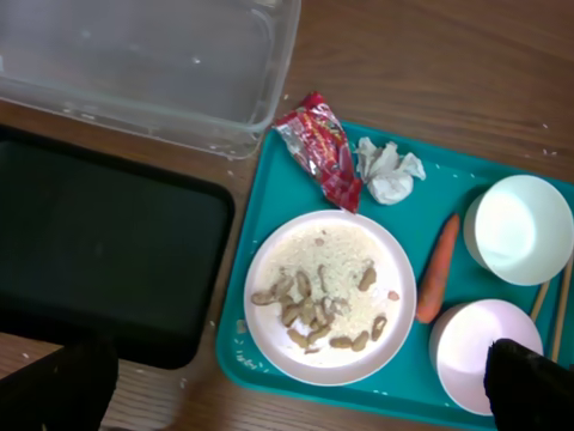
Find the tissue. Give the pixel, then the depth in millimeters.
(389, 171), 423 mm
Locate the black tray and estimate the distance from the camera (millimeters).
(86, 240), 406 mm
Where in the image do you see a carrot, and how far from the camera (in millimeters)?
(438, 269), 429 mm
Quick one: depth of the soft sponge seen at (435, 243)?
I don't see any soft sponge in this image.
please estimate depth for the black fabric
I can't spot any black fabric.
